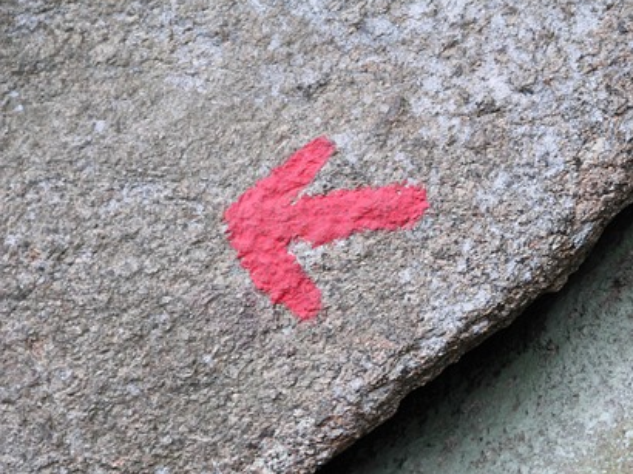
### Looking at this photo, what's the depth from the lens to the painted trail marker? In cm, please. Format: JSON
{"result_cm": 116.2}

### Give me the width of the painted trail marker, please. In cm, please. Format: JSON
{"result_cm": 14.0}

